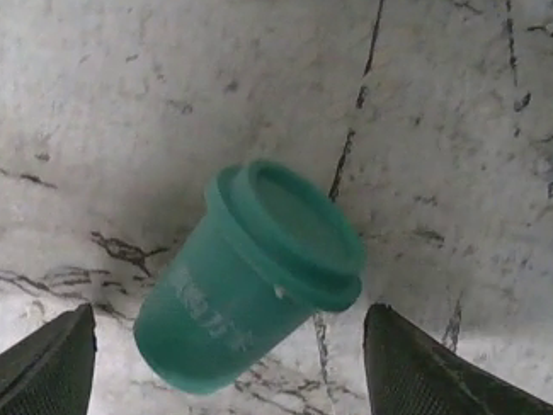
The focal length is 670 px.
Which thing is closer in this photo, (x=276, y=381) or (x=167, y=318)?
(x=167, y=318)

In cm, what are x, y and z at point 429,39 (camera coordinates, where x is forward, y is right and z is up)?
(14.2, 3.1, 3.4)

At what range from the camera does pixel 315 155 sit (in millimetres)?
147

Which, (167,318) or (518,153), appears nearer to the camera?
(167,318)

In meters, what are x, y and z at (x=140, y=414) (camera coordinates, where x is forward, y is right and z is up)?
(0.159, -0.033, -0.051)

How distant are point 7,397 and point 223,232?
0.04m

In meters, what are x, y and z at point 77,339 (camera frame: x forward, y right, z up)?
(0.130, -0.040, -0.026)

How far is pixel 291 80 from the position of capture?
0.14 m

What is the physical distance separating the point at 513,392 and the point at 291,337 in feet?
0.21

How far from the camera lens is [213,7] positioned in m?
0.14

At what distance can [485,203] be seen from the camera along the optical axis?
5.82 inches

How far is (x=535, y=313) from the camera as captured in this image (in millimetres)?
152

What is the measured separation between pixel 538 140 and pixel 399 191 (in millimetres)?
31

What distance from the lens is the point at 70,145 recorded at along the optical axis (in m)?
0.15

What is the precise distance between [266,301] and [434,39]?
67 millimetres

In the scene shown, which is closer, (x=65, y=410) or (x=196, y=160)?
(x=65, y=410)

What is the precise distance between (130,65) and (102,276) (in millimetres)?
48

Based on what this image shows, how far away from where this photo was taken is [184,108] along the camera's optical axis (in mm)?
146

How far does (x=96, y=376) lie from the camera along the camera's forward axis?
0.518ft

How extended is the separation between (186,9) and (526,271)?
0.09m

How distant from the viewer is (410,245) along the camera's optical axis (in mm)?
150
